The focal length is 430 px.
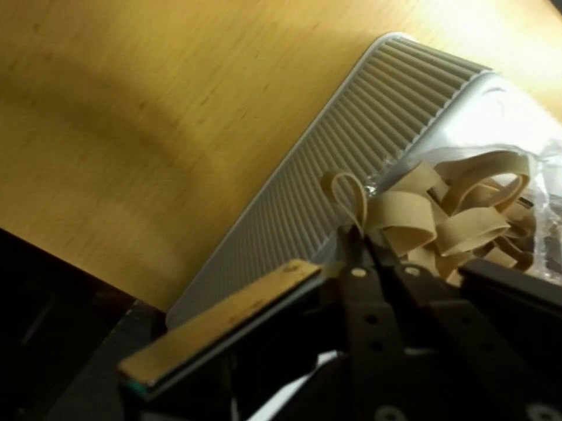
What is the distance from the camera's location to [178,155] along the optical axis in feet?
1.287

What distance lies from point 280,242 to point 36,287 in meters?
1.207

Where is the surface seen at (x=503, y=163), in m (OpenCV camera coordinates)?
(0.109, -0.023, 0.208)

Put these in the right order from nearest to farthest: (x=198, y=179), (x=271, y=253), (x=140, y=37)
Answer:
(x=271, y=253) → (x=140, y=37) → (x=198, y=179)

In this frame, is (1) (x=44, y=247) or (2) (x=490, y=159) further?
(1) (x=44, y=247)

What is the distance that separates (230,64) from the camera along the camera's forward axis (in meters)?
0.362

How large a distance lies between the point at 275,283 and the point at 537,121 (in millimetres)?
202

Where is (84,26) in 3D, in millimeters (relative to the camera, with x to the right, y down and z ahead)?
(-155, -146, 341)

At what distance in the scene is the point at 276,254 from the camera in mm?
311

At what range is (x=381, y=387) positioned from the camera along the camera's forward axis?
7.4cm

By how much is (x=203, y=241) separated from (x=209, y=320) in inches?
13.16

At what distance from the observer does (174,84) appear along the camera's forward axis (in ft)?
1.197

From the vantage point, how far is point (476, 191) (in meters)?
0.221

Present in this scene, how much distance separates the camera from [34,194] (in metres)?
0.397

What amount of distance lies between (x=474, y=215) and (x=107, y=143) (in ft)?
1.013

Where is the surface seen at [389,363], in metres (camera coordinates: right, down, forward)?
(0.020, 0.029, 0.081)

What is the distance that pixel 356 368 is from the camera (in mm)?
79

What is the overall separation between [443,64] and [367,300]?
0.691 feet

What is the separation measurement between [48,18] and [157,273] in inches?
9.62

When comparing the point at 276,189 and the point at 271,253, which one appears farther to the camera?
the point at 276,189

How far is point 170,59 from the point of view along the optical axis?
35.6 centimetres

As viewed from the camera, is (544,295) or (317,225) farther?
(317,225)

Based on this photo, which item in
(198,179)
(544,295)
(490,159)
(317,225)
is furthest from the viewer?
(198,179)
